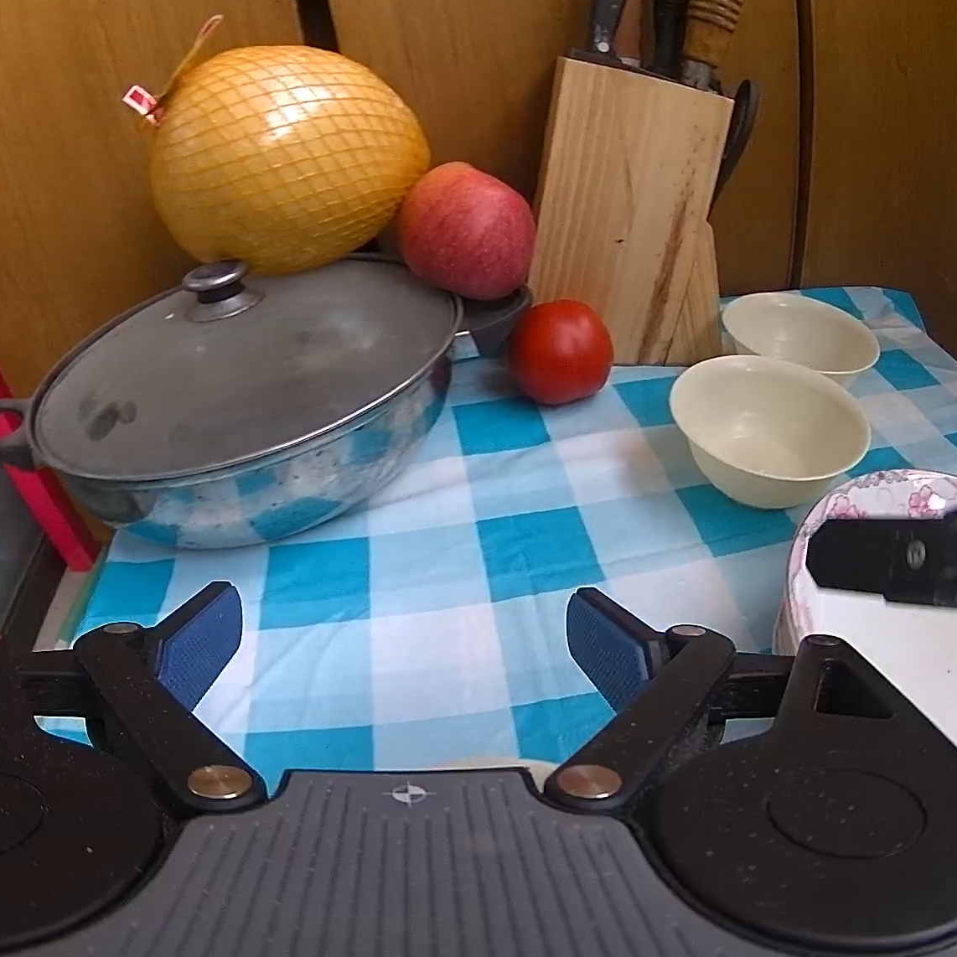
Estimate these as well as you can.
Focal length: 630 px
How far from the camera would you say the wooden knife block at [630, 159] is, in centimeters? It's about 34 centimeters away.
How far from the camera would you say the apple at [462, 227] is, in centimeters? It's about 32 centimeters away.
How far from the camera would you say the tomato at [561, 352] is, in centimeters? It's about 36 centimeters away.
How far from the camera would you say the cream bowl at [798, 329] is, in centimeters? It's about 38 centimeters away.
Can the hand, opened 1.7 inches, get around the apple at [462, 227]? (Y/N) N.
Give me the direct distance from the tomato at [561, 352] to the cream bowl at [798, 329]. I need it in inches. Estimated: 8 inches.
